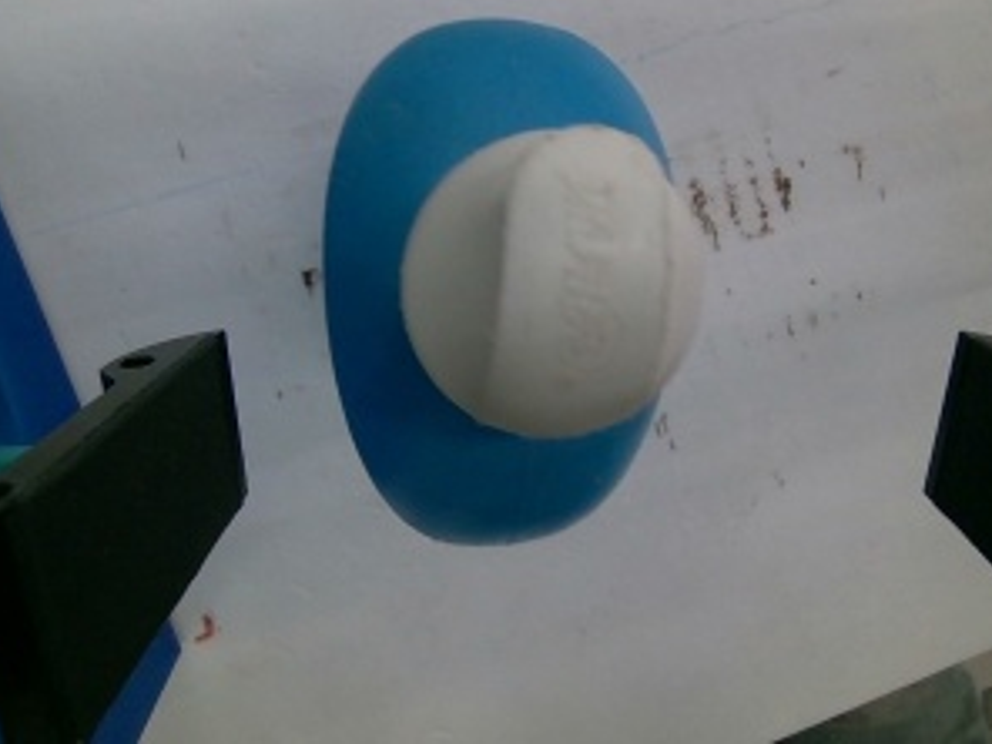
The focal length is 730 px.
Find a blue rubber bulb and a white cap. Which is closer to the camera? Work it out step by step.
Blue rubber bulb: at (487, 82), depth ≈ 9.3 cm
White cap: at (551, 266), depth ≈ 6.7 cm
Comparison: 6.7 < 9.3
Closer to the camera: white cap
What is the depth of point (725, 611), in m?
0.310
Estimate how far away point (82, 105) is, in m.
0.232
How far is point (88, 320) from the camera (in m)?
0.243
